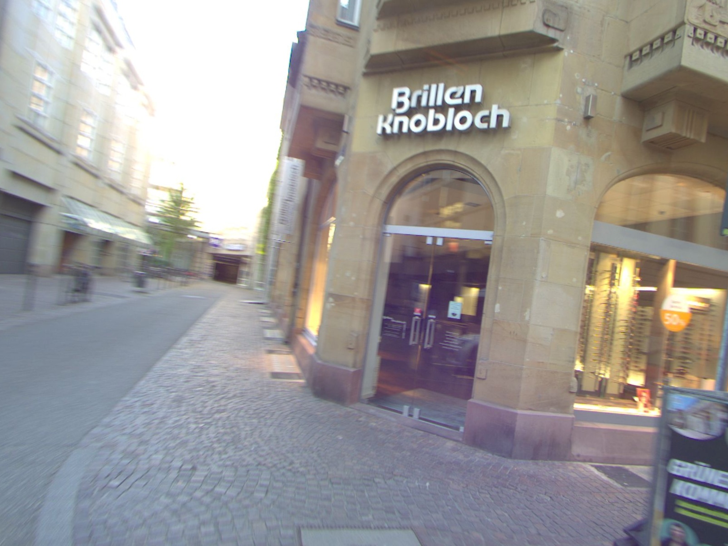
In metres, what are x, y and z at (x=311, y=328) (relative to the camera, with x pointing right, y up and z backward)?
(-1.05, -1.09, -9.14)

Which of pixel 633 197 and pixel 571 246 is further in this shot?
pixel 633 197

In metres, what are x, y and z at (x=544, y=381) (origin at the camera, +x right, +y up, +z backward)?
(1.92, -1.11, -4.67)

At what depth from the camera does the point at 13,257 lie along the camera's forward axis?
19426mm

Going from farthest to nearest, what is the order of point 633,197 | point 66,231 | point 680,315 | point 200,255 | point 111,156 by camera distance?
1. point 200,255
2. point 111,156
3. point 66,231
4. point 633,197
5. point 680,315

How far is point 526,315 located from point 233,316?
11.9 meters

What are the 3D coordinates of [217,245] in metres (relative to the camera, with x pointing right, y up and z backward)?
(-16.63, 3.03, -52.04)

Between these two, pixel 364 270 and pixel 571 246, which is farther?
pixel 364 270

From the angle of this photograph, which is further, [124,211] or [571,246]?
[124,211]

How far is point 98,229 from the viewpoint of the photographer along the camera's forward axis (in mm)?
23610

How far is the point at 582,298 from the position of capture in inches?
189

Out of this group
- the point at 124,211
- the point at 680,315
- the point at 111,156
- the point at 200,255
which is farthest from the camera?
the point at 200,255

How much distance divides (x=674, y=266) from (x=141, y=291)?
21.7 m

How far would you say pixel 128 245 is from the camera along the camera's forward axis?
114ft

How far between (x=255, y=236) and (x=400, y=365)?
37.5 metres

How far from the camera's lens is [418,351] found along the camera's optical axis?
12144 mm

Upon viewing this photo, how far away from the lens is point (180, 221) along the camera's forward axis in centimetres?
3901

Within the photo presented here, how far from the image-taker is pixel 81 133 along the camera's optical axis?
23.3 meters

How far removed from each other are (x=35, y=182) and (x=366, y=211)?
63.8 ft

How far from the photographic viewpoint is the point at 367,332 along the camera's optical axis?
582 cm

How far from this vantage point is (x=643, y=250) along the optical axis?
522 cm

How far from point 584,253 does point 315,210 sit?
600 centimetres

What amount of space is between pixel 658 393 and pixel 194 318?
1117cm
